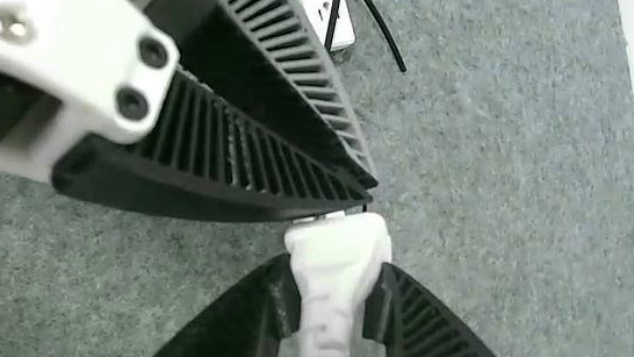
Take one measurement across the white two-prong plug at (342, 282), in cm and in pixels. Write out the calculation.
Actual size ≈ 3.3 cm
Edge pixels: (334, 213), (350, 346)
Size in pixels = sqrt((350 - 334)^2 + (346 - 213)^2) = 134 px
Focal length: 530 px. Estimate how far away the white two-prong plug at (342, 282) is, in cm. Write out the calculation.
Distance from the camera = focal length * actual size / size in pixels = 530 * 3.3 / 134 = 13.1 cm
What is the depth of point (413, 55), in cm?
38.8
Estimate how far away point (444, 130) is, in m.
0.39
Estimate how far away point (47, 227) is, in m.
0.27
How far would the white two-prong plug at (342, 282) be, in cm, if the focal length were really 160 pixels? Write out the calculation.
Distance from the camera = focal length * actual size / size in pixels = 160 * 3.3 / 134 = 3.9 cm
